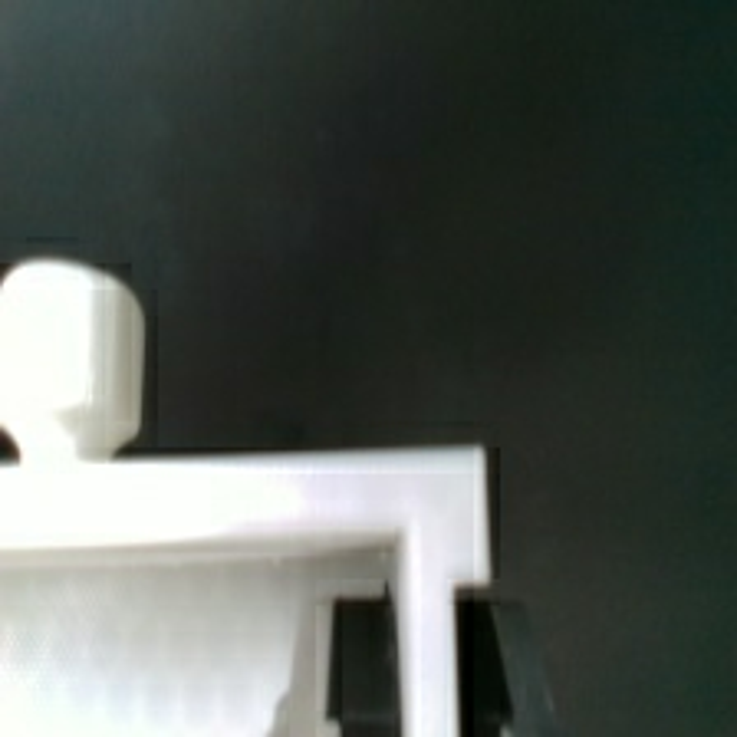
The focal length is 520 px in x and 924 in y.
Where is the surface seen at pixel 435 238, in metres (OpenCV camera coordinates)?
(0.015, -0.017, 0.129)

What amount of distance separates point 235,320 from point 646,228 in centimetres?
10.4

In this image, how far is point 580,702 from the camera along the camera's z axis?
14.7 centimetres

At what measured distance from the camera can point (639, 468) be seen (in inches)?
5.49

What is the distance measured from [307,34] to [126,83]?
0.04 metres

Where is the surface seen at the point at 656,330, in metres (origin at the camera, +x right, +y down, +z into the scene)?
(0.073, -0.005, 0.135)

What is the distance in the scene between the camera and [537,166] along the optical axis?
0.420 ft

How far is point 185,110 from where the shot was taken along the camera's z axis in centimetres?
12.2

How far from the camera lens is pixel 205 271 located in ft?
0.42

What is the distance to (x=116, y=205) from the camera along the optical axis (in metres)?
0.12

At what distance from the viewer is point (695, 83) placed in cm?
12.8

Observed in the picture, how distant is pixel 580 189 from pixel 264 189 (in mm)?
78

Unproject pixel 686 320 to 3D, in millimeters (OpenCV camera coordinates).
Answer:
(81, -6, 135)

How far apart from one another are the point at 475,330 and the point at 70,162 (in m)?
0.10

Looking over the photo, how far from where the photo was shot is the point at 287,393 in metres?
0.13

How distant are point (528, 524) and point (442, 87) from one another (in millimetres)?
68

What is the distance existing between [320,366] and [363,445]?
16mm

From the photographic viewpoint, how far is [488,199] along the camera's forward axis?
0.421 ft
